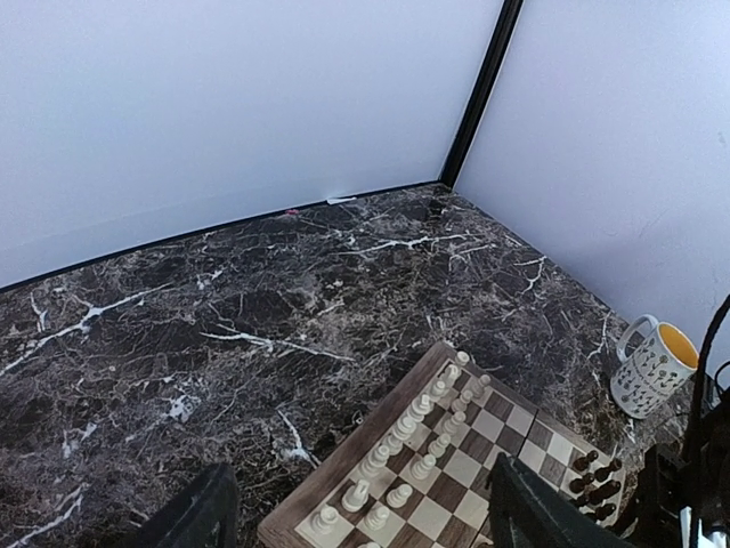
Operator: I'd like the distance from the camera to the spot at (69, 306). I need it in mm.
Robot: That's 369 millimetres.
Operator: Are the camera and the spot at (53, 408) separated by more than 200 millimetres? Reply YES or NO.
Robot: YES
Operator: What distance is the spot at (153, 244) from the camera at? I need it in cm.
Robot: It's about 48.6 centimetres away.
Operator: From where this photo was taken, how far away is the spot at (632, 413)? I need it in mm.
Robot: I'd say 431 millimetres.
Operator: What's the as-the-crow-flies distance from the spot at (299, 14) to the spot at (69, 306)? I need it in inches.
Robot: Approximately 18.5 inches.
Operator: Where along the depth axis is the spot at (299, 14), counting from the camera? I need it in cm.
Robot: It's 44.3 centimetres away.
